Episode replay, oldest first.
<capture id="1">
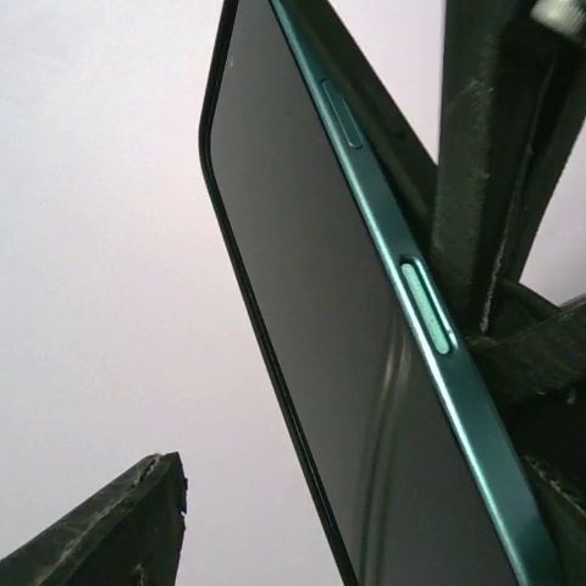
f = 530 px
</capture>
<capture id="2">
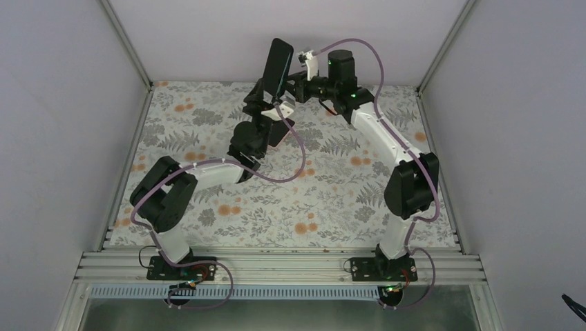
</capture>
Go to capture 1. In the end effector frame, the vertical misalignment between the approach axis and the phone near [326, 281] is 0.022 metres up.
